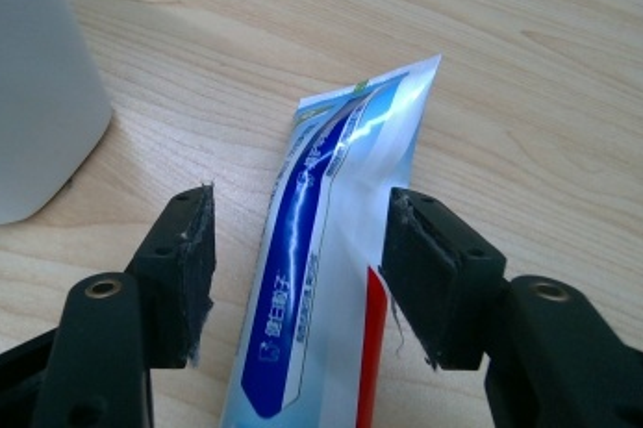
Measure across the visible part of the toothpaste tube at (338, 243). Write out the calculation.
True size ≈ 3.1 cm
Opposite edges: (265, 229), (380, 251)
Apparent size = √((380 - 265)² + (251 - 229)²) = 117 px
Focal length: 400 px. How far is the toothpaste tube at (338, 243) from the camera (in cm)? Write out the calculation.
Distance = focal length × true size / apparent size = 400 × 3.1 / 117 = 10.6 cm
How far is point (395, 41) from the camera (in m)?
0.187
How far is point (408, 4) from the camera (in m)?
0.197
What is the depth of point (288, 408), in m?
0.092
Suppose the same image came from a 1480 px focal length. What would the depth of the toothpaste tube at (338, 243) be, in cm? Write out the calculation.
Distance = focal length × true size / apparent size = 1480 × 3.1 / 117 = 39.2 cm
